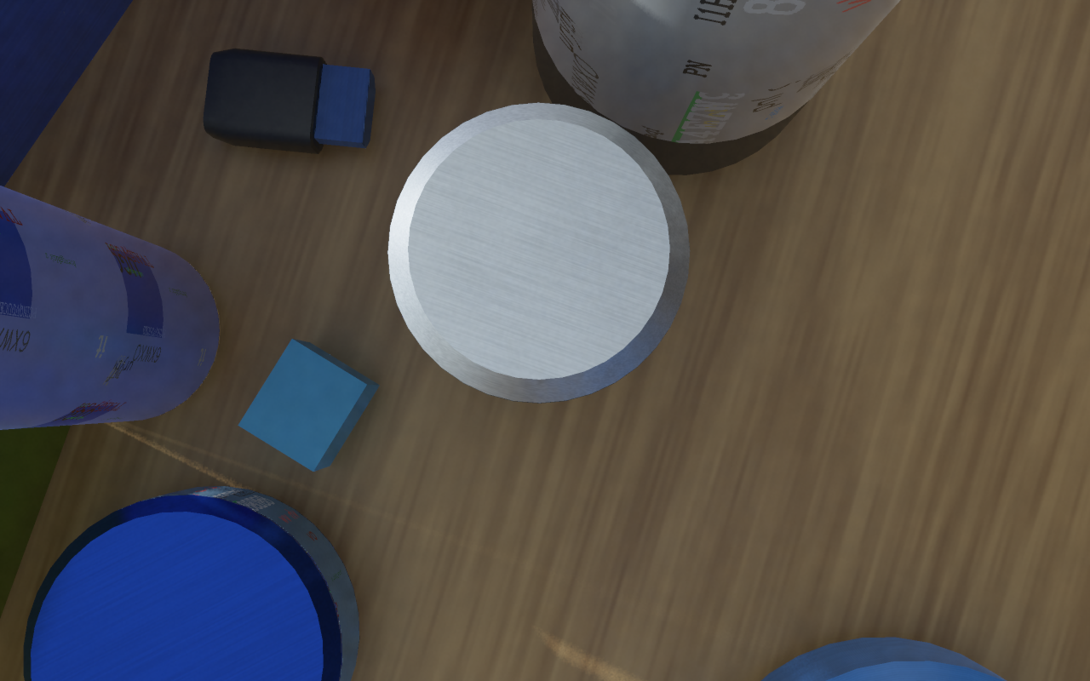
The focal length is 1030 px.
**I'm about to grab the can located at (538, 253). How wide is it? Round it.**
0.05 metres

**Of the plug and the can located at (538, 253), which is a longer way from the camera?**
the plug

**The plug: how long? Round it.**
0.05 metres

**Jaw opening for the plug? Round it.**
0.03 metres

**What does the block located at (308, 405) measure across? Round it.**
0.03 metres

